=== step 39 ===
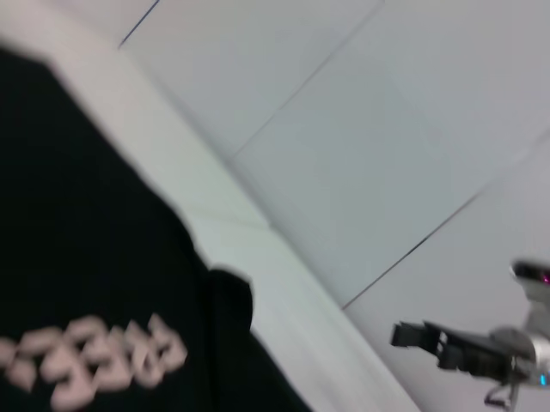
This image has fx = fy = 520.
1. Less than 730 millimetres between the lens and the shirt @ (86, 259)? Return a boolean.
True
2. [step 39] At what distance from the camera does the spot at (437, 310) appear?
863 millimetres
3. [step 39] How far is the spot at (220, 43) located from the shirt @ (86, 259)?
732 millimetres
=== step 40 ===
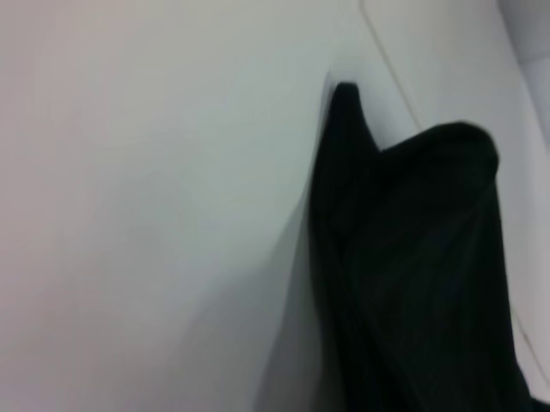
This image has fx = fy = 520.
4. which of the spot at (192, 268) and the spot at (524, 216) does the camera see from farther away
The spot at (524, 216)
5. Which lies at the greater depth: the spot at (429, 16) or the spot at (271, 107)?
The spot at (429, 16)
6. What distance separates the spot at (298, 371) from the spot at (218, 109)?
107 millimetres
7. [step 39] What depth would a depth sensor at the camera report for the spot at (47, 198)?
453 millimetres
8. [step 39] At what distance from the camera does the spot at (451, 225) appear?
868 millimetres
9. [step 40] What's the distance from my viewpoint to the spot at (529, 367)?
543 millimetres
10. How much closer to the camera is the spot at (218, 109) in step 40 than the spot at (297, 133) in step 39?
789 millimetres
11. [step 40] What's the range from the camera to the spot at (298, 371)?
207 millimetres
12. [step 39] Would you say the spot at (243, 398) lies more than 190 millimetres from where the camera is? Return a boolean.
True
